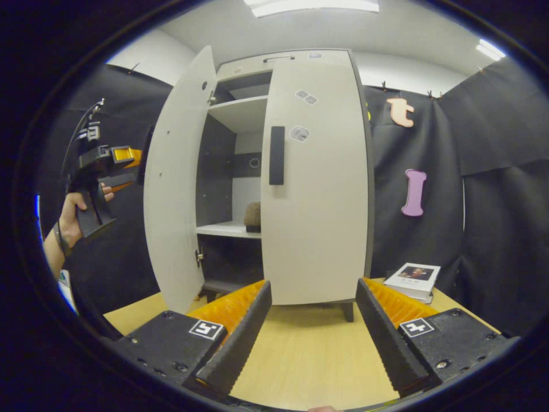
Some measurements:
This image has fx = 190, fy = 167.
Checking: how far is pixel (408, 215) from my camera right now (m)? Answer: Roughly 0.819m from the viewpoint.
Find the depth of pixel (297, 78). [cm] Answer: About 39.3cm.
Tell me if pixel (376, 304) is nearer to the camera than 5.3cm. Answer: No.
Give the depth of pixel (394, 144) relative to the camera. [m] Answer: Roughly 0.843m.
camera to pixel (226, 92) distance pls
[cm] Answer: Around 60.7cm.
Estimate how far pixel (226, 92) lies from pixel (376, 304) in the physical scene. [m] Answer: It comes to 0.842m.
